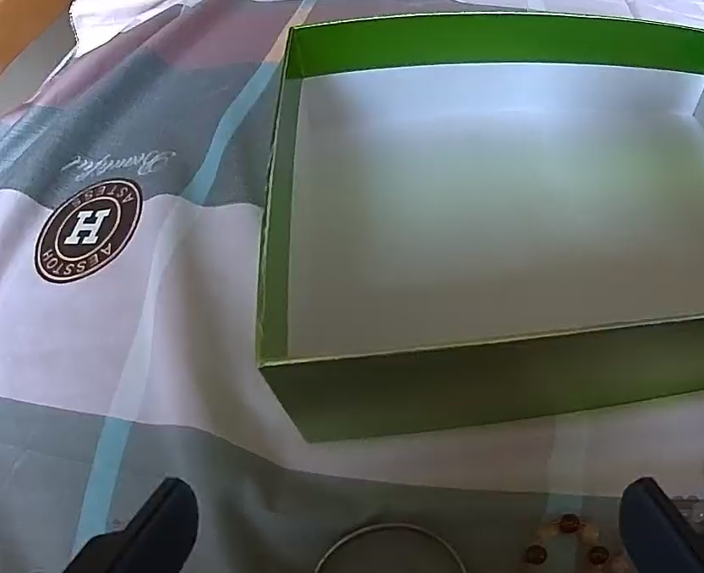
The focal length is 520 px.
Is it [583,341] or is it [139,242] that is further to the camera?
[139,242]

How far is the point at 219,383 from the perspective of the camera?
0.223 meters

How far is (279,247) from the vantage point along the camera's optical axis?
19.5cm

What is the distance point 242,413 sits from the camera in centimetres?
21.4

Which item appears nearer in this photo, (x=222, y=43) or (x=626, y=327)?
(x=626, y=327)

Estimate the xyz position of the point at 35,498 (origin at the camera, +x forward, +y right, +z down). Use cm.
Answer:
(20.0, -15.5, 9.5)

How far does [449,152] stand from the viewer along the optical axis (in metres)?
0.288

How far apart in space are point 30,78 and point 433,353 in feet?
1.713

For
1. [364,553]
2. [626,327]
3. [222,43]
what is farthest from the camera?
[222,43]

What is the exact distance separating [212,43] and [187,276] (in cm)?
25.3

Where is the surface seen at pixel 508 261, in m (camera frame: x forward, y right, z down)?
(0.242, 0.075, -0.013)

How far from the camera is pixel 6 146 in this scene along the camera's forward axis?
34.9cm

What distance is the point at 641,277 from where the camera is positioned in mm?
228

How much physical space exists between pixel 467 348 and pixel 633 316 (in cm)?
12.3

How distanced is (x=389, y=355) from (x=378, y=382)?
0.017 m

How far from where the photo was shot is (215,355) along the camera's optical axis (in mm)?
231

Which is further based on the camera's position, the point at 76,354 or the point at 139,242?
the point at 139,242

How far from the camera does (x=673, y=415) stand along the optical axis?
18.7 centimetres

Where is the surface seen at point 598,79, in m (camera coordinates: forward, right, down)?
(0.283, 0.150, -0.134)

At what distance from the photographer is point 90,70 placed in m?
0.365

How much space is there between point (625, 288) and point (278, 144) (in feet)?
0.571

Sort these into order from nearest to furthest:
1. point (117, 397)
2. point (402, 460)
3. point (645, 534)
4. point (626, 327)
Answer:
point (645, 534) → point (626, 327) → point (402, 460) → point (117, 397)

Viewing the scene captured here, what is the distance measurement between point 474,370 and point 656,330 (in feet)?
0.194
